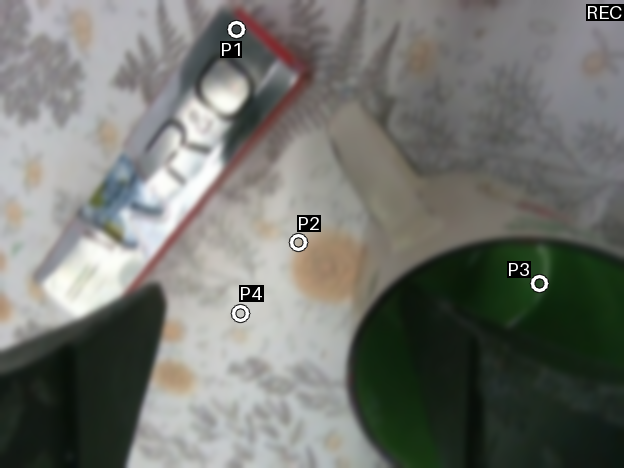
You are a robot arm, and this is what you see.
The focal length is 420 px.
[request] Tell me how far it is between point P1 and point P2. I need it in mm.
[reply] about 118 millimeters
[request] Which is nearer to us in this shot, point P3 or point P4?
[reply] point P3
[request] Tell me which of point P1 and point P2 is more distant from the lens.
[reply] point P2
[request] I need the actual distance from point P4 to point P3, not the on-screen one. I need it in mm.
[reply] about 172 millimeters
